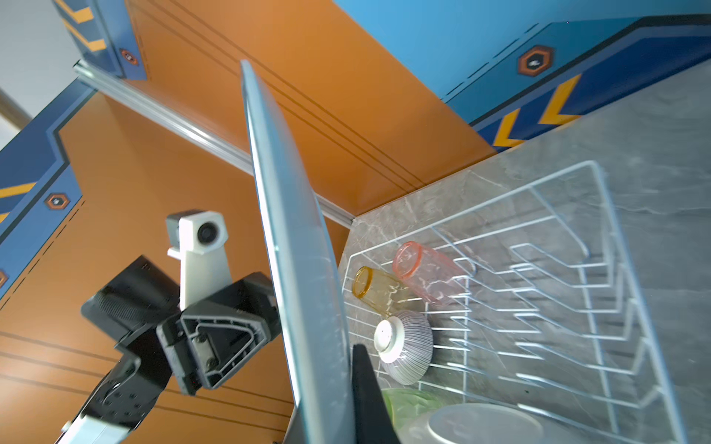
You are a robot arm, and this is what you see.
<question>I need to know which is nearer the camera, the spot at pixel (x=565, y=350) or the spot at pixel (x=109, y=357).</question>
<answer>spot at pixel (x=565, y=350)</answer>
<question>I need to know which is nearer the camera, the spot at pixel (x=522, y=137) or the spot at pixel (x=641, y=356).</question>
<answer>spot at pixel (x=641, y=356)</answer>
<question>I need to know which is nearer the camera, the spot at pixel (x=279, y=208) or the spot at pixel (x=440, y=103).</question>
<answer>spot at pixel (x=279, y=208)</answer>
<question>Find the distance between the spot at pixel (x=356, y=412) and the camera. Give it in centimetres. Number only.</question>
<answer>6.5</answer>
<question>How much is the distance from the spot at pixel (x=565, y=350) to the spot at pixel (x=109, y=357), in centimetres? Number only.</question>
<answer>93.9</answer>
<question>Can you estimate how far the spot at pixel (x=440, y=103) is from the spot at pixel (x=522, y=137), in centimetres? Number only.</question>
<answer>16.7</answer>
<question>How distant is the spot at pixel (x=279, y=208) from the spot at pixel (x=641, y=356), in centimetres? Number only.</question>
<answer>36.1</answer>
